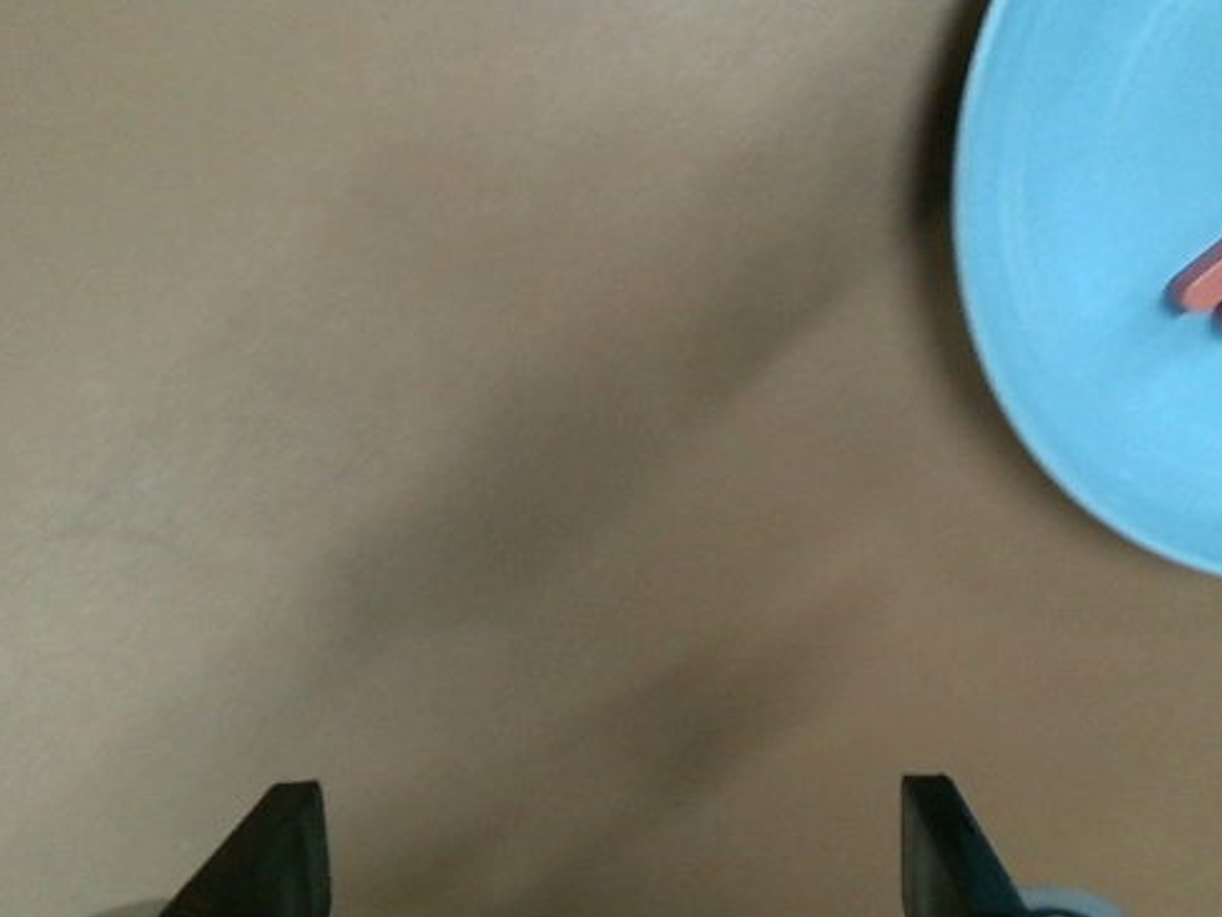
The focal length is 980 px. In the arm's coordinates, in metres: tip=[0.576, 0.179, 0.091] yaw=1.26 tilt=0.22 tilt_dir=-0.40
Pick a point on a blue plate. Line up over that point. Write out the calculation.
Blue plate: at (1180, 56)
Where the gripper would land: (641, 547)
Offset right in the image: about 0.121 m
Offset up in the image: about 0.119 m
Image right, in the arm's axes = (cos(yaw), sin(yaw)) = (cos(1.26), sin(1.26)) = (0.306, 0.952)
Image up, in the arm's axes = (-sin(yaw), cos(yaw)) = (-0.952, 0.306)
Move = offset right * image right + offset up * image up = 0.121 * (0.306, 0.952) + 0.119 * (-0.952, 0.306) = (-0.076, 0.152) m
Goal = tip + move = (0.576, 0.179) + (-0.076, 0.152) = (0.500, 0.331) m
Distance to move = sqrt((-0.076)^2 + 0.152^2) = 0.170 m
Already lined up (within 0.02 m)? 0.170 >= 0.02, so no
